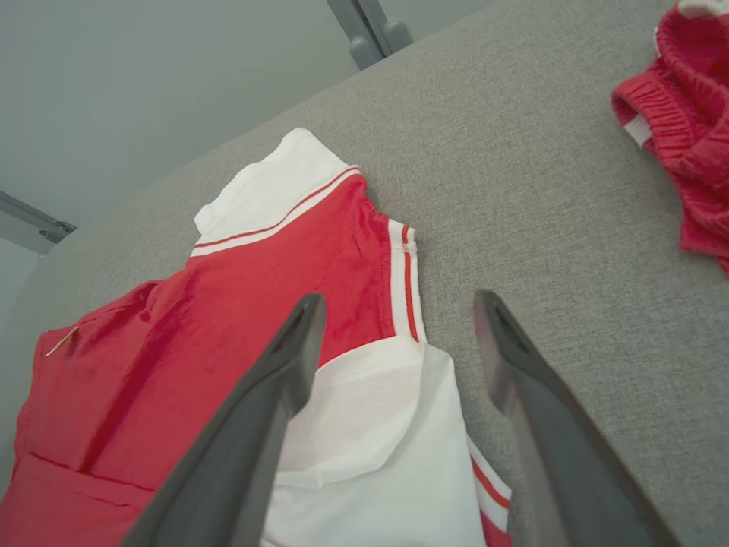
**Question:** How far does the camera sit from pixel column 261, row 434?
A. 38 millimetres
B. 70 millimetres
**Answer:** B. 70 millimetres

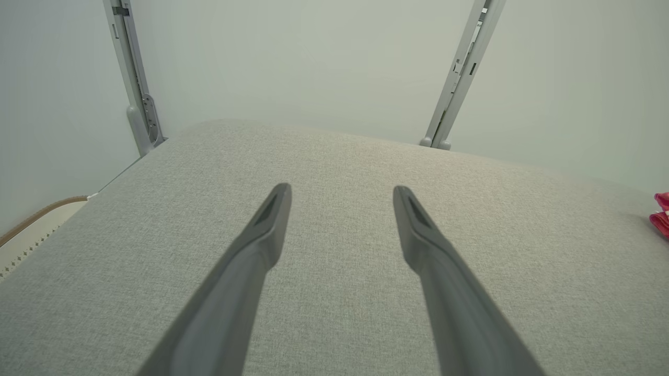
**Question:** How far does the camera sit from pixel column 107, row 248?
A. 132 millimetres
B. 244 millimetres
**Answer:** B. 244 millimetres

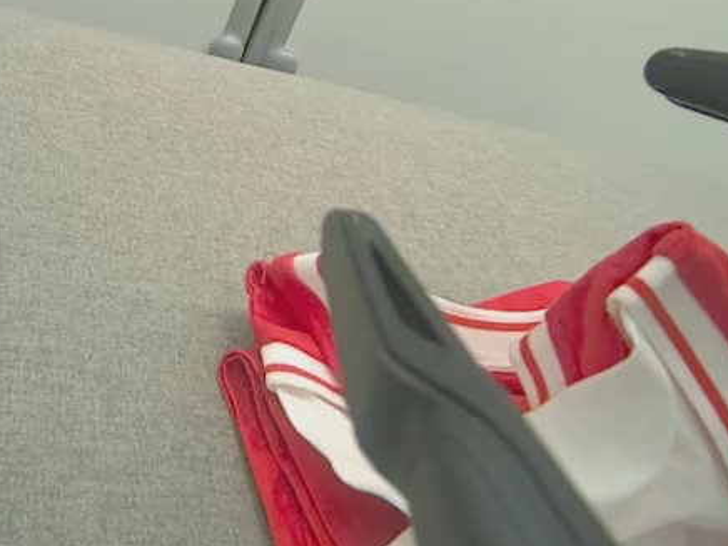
**Question:** How far does the camera sit from pixel column 136, row 480?
A. 253 millimetres
B. 179 millimetres
**Answer:** A. 253 millimetres

